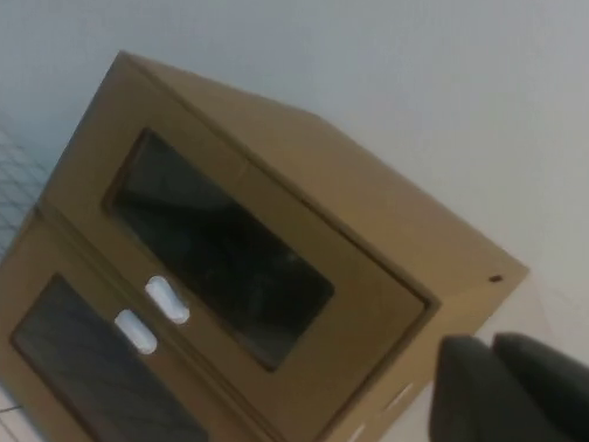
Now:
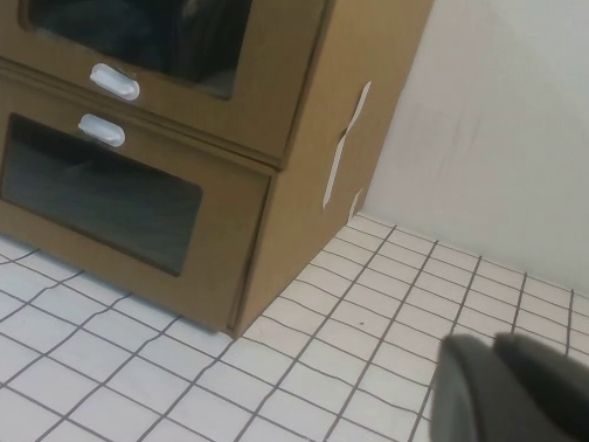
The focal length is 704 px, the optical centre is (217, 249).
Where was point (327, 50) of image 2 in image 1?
[384, 371]
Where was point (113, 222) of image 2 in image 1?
[108, 422]
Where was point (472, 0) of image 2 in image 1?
[531, 325]
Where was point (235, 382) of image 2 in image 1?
out of view
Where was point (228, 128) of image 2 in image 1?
[259, 395]
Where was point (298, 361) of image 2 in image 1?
out of view
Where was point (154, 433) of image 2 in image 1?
out of view
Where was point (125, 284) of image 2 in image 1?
out of view
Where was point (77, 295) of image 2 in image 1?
out of view
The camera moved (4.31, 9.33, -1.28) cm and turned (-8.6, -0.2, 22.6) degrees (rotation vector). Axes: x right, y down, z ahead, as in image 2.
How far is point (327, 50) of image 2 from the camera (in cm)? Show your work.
Match in image 1: (384, 371)
Lens distortion: small
Without the rotation = (384, 371) rotated by (8.6, 0.2, -22.6) degrees = (399, 194)
Disparity in y = 194 - 50 = 144 px
Pixels from centre = 194 - 249 = -55 px
Depth = (focal length * move down - pixels from centre * move ahead) / disparity = (704 * 9.33 - (-55) * (-1.28)) / 144 = (6568.32 - 70.4) / 144 = 6497.92 / 144 = 45.1 cm
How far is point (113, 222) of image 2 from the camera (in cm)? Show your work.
Match in image 1: (108, 422)
Lens distortion: small
Without the rotation = (108, 422) rotated by (8.6, 0.2, -22.6) degrees = (166, 343)
Disparity in y = 343 - 222 = 121 px
Pixels from centre = 343 - 249 = 94 px
Depth = (focal length * move down - pixels from centre * move ahead) / disparity = (704 * 9.33 - 94 * (-1.28)) / 121 = (6568.32 - (-120.32)) / 121 = 6688.64 / 121 = 55.3 cm
